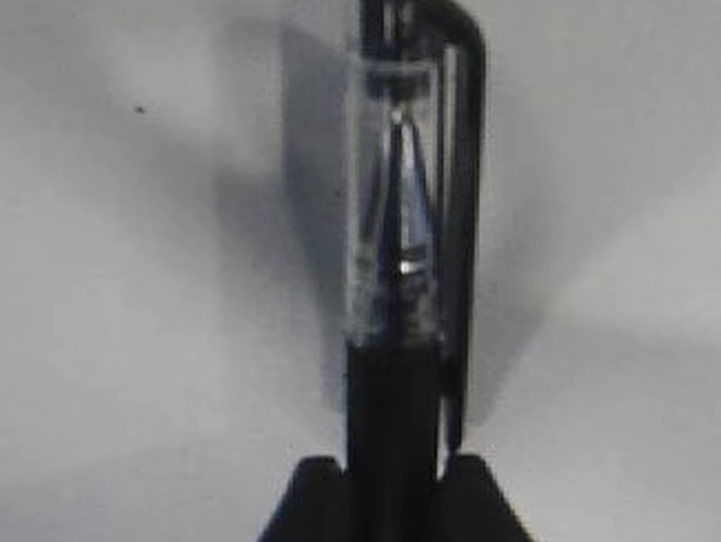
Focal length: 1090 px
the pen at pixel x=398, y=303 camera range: 101 millimetres
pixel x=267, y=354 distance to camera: 136 millimetres
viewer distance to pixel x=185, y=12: 122 millimetres
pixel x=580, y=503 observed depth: 137 millimetres
